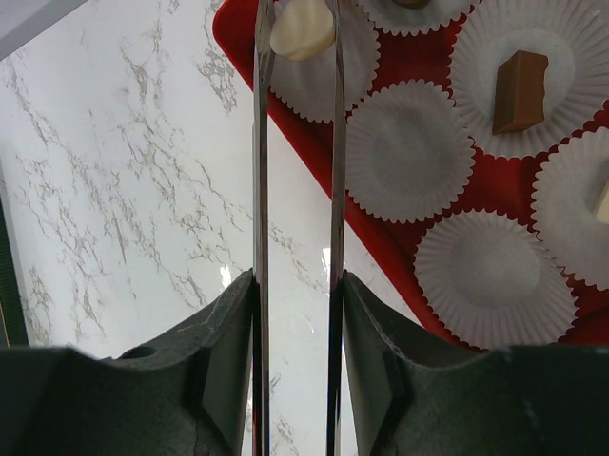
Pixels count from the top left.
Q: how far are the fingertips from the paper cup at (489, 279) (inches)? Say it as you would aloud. five inches
